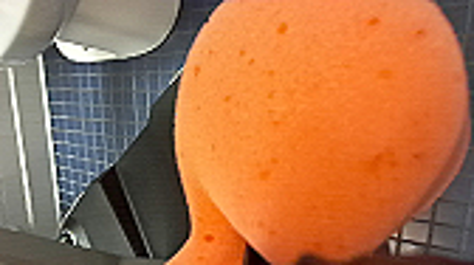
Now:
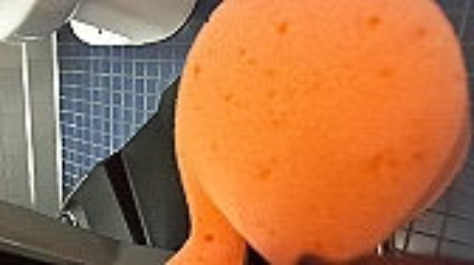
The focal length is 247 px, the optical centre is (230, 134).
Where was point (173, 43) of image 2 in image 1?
[159, 55]
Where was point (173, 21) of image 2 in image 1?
[157, 33]
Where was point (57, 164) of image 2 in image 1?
[53, 184]
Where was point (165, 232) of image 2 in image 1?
[165, 242]
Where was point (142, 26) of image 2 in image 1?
[127, 41]
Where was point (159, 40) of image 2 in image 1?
[145, 52]
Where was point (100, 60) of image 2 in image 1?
[87, 77]
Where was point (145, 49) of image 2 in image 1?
[131, 62]
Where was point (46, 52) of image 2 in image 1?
[33, 74]
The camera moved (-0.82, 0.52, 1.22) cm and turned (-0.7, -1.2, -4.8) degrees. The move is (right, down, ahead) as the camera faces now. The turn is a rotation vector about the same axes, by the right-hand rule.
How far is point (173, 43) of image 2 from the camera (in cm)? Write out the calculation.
In image 1: (159, 55)
Lens distortion: small
Corrected for the turn = (159, 55) rotated by (0.7, 1.2, 4.8) degrees = (171, 47)
Parallax in y = 47 - 43 = 4 px, too small to triangulate
Depth by eye: about 70.0 cm
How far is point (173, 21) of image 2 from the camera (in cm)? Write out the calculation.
In image 1: (157, 33)
Lens distortion: small
Corrected for the turn = (157, 33) rotated by (0.7, 1.2, 4.8) degrees = (171, 24)
Parallax in y = 24 - 21 = 3 px, too small to triangulate
Depth by eye: about 66.1 cm
